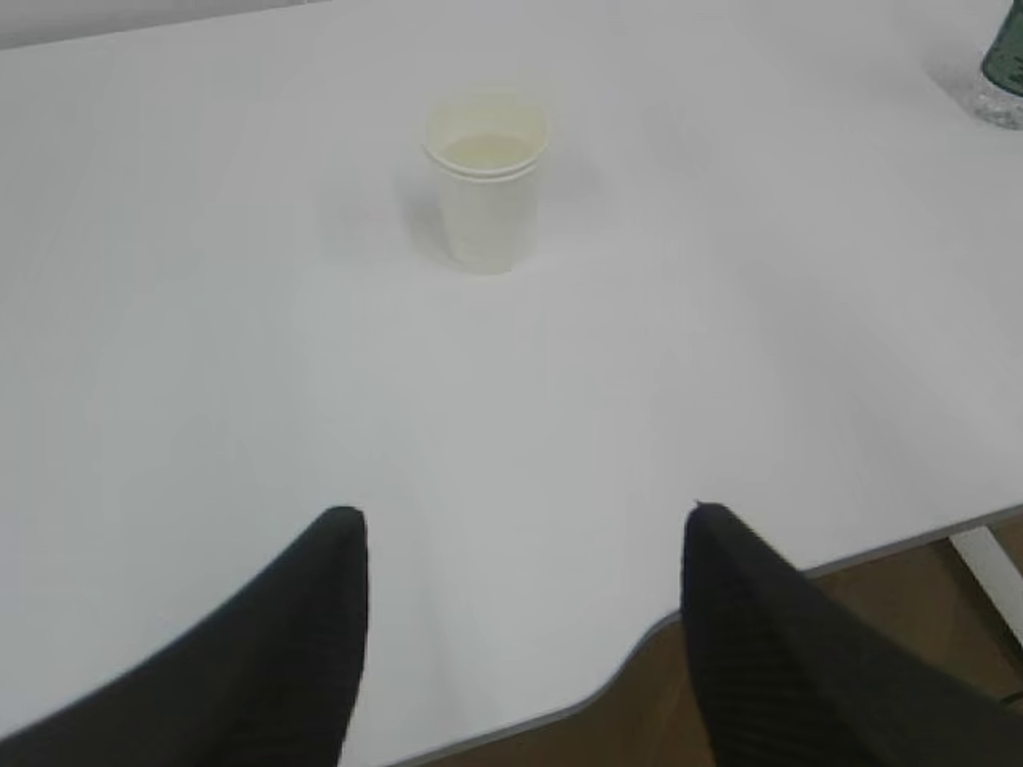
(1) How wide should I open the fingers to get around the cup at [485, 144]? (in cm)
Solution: 5.2 centimeters
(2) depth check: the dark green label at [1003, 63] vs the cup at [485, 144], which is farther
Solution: the dark green label
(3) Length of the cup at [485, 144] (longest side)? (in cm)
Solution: 10.1 centimeters
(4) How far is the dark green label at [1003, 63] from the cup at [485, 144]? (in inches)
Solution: 14.2 inches
